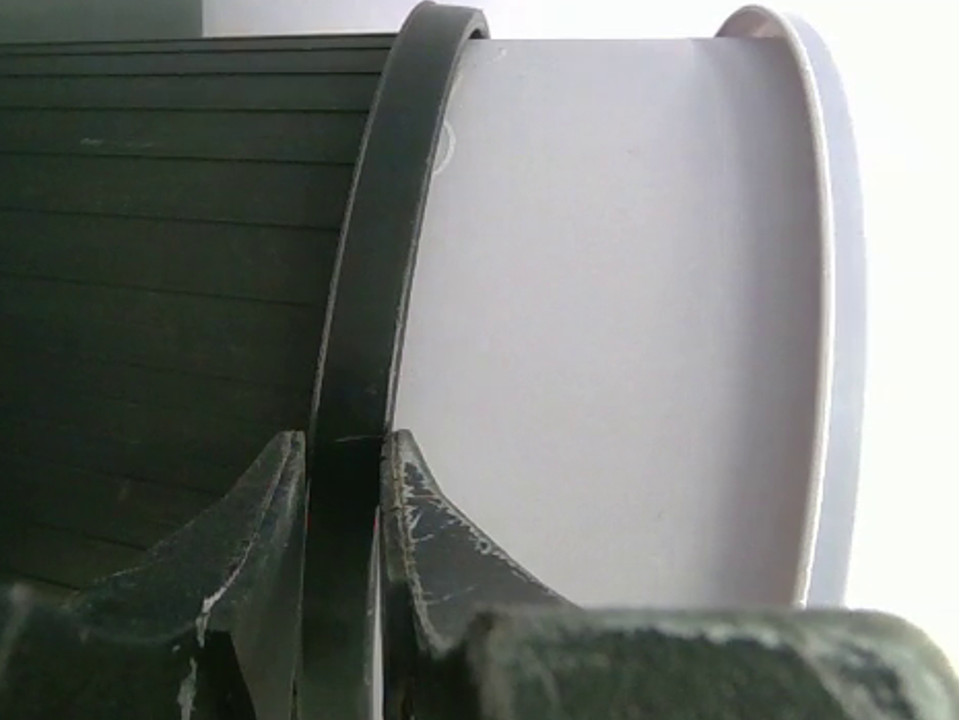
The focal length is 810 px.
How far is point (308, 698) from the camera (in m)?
0.135
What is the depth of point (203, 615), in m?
0.068
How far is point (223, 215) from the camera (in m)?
0.171
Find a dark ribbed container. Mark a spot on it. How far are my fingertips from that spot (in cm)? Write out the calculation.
Where the fingertips would meet: pixel (343, 445), depth ~ 14.8 cm
Dark ribbed container: pixel (25, 283), depth ~ 17.7 cm
Forward = object depth - fingertip depth = 17.7 - 14.8 = 2.9 cm
Right of the fingertips ~ -7.2 cm
Down from the fingertips ~ -3.1 cm
Total distance = sqrt(forward**2 + right**2 + down**2) = sqrt(2.9**2 + (-7.2)**2 + (-3.1)**2) = 8.4 cm
